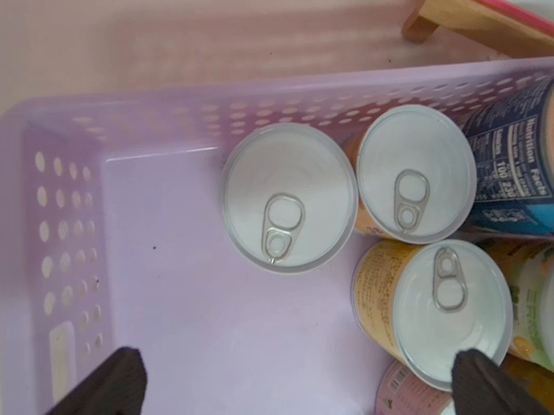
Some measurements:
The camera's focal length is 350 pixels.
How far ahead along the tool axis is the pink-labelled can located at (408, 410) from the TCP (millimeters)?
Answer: 63mm.
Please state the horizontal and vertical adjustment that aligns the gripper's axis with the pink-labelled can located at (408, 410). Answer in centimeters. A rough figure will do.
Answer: Right 7cm / down 12cm.
